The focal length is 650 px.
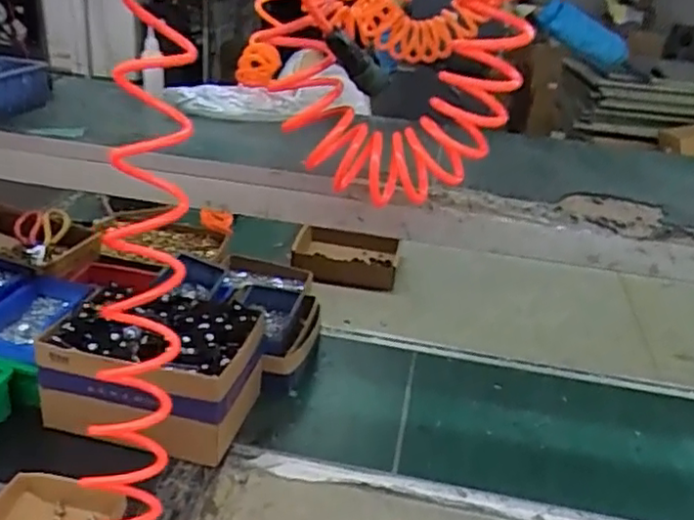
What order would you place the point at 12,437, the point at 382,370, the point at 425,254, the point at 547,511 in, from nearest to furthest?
1. the point at 547,511
2. the point at 12,437
3. the point at 382,370
4. the point at 425,254

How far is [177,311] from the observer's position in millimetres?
870

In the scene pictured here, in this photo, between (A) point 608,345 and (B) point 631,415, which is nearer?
(B) point 631,415

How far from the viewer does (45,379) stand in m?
0.835

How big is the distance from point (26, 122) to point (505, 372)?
2.575ft

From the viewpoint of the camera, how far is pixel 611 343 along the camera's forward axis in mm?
1122

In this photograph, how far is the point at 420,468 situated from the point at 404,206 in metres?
0.388

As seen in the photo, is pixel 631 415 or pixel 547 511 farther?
pixel 631 415

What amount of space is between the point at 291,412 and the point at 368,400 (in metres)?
0.121

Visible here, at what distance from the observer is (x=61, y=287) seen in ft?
3.244

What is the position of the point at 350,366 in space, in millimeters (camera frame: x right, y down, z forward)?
(6, 173, 1054)

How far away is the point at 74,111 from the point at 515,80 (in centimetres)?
54.7

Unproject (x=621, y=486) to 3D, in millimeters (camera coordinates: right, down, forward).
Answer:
(362, 299, 854)

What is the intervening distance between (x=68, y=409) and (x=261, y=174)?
42.5cm

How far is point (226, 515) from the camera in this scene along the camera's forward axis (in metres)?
0.768

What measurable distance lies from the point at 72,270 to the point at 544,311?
846mm

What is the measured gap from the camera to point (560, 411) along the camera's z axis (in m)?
0.957

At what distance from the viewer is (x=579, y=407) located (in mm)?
967

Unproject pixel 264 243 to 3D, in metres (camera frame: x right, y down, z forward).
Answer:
(-0.180, -0.035, 1.410)

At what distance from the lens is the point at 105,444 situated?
2.806 feet

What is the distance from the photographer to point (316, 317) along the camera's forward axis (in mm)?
1060

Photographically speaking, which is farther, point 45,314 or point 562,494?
point 45,314

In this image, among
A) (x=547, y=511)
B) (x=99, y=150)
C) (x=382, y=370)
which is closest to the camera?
(x=99, y=150)
